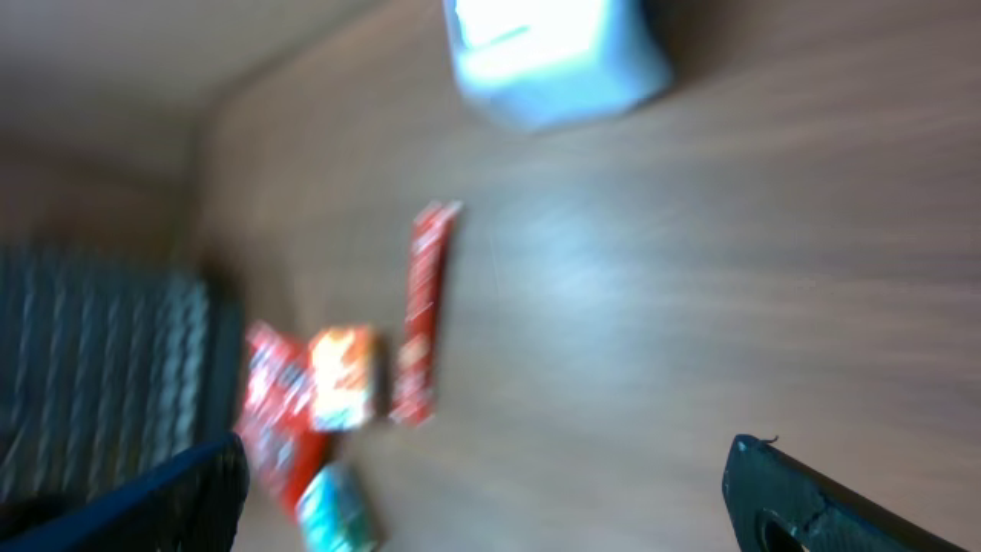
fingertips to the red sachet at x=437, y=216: 28.3 centimetres
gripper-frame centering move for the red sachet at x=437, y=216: left: 3.7 centimetres; down: 4.2 centimetres
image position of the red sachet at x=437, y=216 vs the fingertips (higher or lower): higher
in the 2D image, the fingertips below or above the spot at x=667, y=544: above
